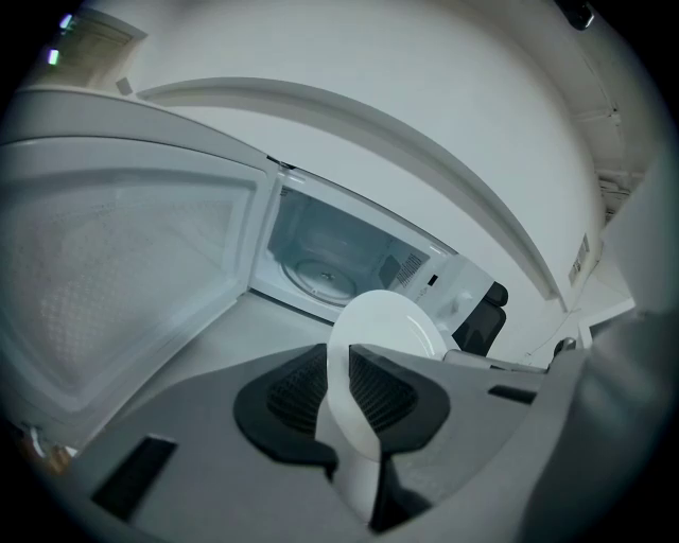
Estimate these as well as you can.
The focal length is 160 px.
the plate at pixel [387, 325] observed depth: 15 cm
point [326, 280] distance to camera: 40 cm
farther from camera (point [263, 286] vs point [219, 217]): point [263, 286]
lens-to-point [440, 299] distance: 26 cm
point [333, 184] depth value: 22 cm
direct distance point [440, 299]–the plate at pixel [387, 325]: 17 cm
depth to point [246, 343]: 21 cm
point [285, 276] distance from lens: 33 cm
